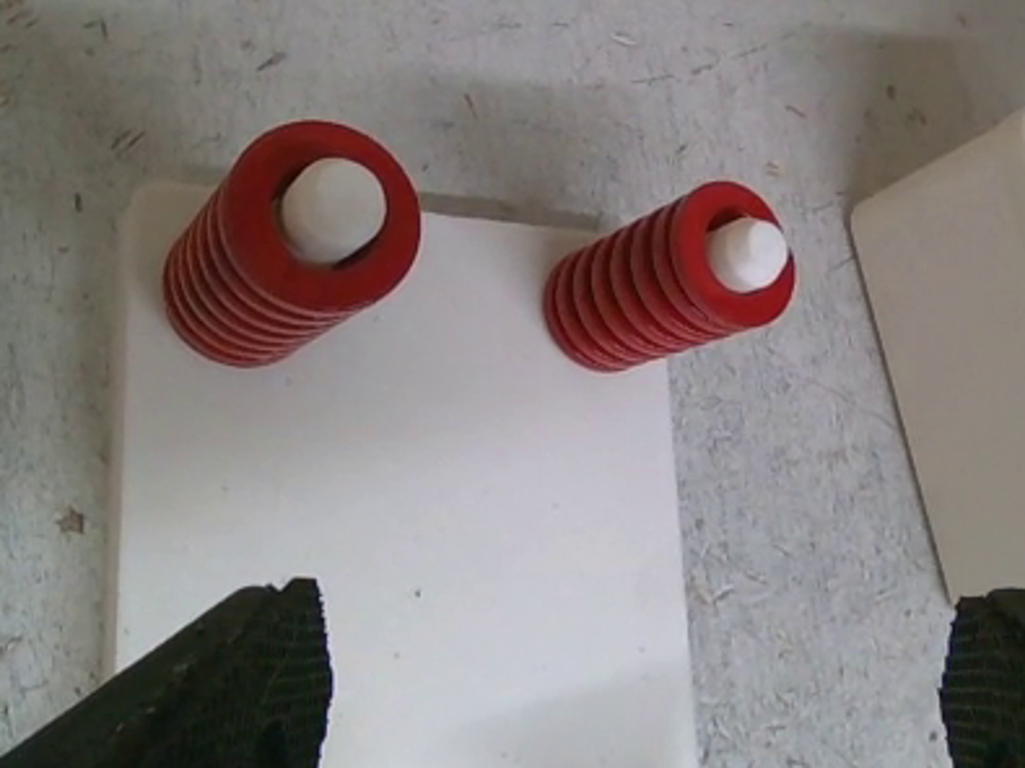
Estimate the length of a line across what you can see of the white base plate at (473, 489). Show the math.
True size ≈ 11.9 cm
Edges: (112, 543), (678, 543)
Apparent size = 678 - 112 = 566 px
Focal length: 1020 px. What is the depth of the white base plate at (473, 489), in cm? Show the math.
Depth = focal length · true size / apparent size = 1020 · 11.9 / 566 = 21.4 cm
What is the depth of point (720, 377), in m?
0.274
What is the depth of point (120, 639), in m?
0.168
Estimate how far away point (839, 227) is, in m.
0.313
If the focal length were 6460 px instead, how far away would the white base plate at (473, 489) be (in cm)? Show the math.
Depth = focal length · true size / apparent size = 6460 · 11.9 / 566 = 135.8 cm
